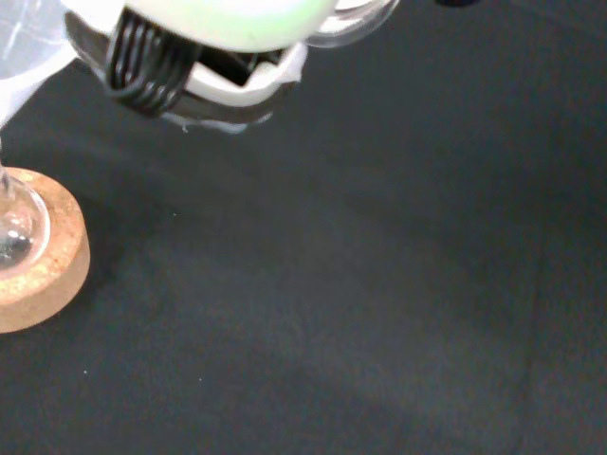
How far back from the lens is the spot at (377, 157)? A rough figure will do. Use a full sentence.
From the viewpoint of this photo, the spot at (377, 157) is 15 inches away.

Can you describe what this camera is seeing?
The camera looks down at a mostly empty dark surface that resembles black cloth. On the left, clear rounded glassware rests in a round tan base, with a translucent object above it. Part of a pale green and white device with ridged black parts shows at the top, next to another clear rounded item.

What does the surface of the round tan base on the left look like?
It has a speckled, grainy texture like cork.

how far is the spot at (309, 112) from the cork stand located at (63, 261) in real life
A rough figure will do. Use a full sentence.
The real-world distance between the cork stand located at (63, 261) and the spot at (309, 112) is approximately 8 inches.

The spot at (268, 180) and the cork stand located at (63, 261): which of them is farther from the lens? Use a full sentence.
As for the spot at (268, 180) and the cork stand located at (63, 261), the farther away is the spot at (268, 180).

Which one is less deep in the scene, the spot at (528, 210) or the spot at (88, 304)? Use a full sentence.
Of the two, the spot at (528, 210) and the spot at (88, 304), the one nearest the camera is the spot at (88, 304).

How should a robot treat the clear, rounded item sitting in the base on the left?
It should grip it gently and lift it slowly straight up out of the base, since it looks like glass and could break.

